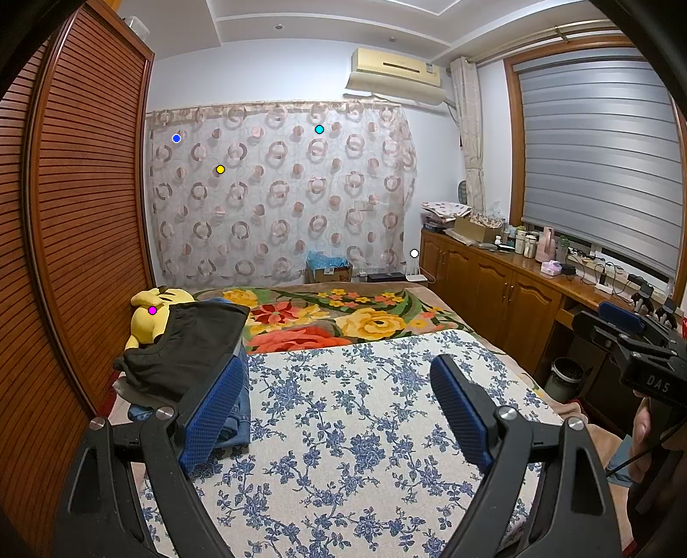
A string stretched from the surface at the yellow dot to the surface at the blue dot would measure 54cm.
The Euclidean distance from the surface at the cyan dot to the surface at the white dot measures 142cm.
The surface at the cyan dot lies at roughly 200cm from the camera.
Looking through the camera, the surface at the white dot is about 247cm away.
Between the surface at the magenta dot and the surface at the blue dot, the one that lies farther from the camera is the surface at the blue dot.
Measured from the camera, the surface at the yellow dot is 191cm away.
